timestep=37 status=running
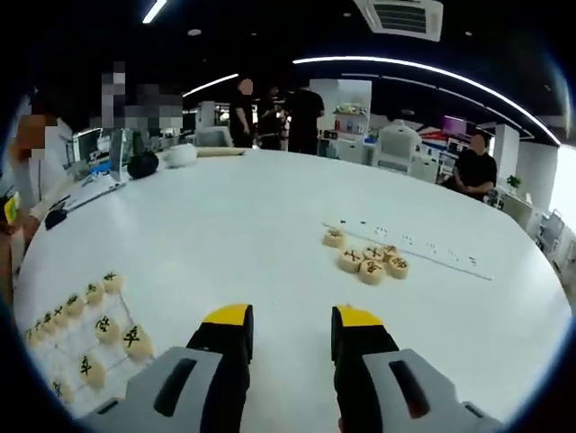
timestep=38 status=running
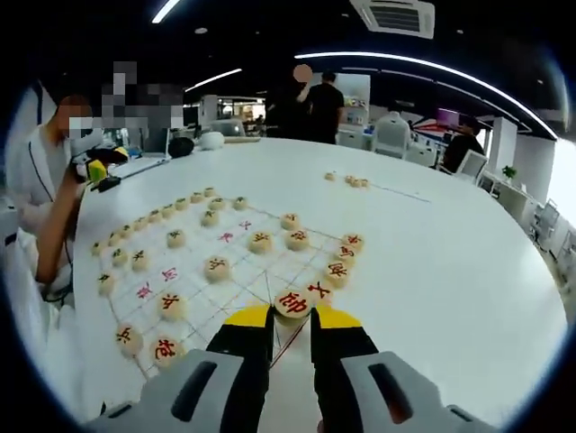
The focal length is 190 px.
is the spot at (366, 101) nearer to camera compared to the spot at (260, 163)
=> no
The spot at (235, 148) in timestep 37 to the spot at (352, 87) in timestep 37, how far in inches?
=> 135.9
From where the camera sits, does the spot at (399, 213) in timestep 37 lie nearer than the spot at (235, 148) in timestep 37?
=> yes
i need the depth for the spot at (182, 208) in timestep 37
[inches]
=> 12.4
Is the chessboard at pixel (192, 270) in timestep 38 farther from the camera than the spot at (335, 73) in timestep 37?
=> no
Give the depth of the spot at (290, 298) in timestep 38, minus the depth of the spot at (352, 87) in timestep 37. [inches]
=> -117.0
